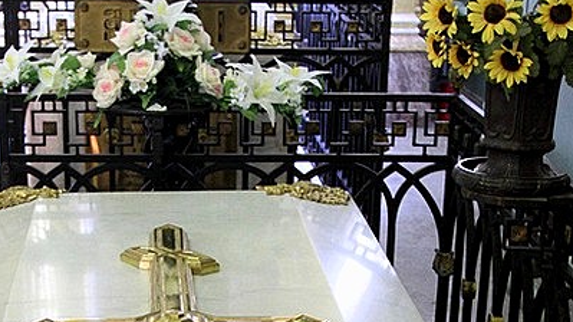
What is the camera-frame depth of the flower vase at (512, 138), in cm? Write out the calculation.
Edge pixels: (532, 79), (532, 198)
Real size across the line of sight ≈ 25.2 cm
Apparent size = 198 - 79 = 119 px
Focal length ≈ 1040 px
Distance from the camera = focal length * real size / apparent size = 1040 * 25.2 / 119 = 220.2 cm
